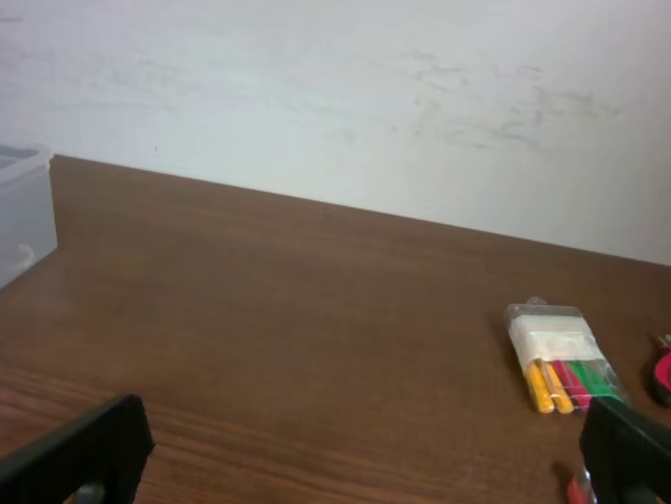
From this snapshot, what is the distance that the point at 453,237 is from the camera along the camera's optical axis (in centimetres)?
58.9

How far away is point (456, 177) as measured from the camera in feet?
1.957

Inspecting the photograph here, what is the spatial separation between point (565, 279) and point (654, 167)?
0.189m

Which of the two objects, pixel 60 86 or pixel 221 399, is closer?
pixel 221 399

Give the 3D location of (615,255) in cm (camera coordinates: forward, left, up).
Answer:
(59.9, -38.6, -0.5)

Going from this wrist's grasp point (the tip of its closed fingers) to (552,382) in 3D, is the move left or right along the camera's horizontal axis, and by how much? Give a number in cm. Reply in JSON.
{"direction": "right", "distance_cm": 16.0}

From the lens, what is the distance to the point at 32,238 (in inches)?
16.34

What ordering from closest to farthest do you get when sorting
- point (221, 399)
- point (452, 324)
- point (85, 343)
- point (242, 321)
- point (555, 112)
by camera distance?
point (221, 399), point (85, 343), point (242, 321), point (452, 324), point (555, 112)

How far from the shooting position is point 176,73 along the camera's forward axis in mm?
602

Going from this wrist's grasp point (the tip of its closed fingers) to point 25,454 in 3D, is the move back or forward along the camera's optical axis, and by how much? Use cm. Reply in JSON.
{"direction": "back", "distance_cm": 2.5}

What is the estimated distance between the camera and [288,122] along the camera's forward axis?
0.606 m

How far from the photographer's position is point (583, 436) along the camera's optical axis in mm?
92

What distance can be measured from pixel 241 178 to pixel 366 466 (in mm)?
468

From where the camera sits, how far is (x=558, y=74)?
51.8 centimetres

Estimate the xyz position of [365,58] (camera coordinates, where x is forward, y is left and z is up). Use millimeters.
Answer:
(552, -38, 237)

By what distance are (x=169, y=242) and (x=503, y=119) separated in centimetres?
42.0

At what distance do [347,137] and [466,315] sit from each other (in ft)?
0.957

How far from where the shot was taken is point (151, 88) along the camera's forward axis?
0.617m

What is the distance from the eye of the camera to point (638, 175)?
0.550 m

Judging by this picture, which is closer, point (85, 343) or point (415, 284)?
point (85, 343)

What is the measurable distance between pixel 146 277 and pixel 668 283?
23.89 inches

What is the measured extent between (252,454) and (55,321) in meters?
0.203

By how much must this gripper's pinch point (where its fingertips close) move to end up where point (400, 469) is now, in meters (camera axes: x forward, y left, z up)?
(0.187, -0.036, -0.102)

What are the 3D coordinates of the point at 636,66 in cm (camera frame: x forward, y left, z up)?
(49.7, -34.7, 21.3)

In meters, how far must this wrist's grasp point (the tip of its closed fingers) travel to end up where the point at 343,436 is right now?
0.223

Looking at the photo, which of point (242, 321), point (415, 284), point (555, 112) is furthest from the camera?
point (555, 112)

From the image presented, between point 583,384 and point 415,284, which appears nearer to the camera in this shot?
point 583,384
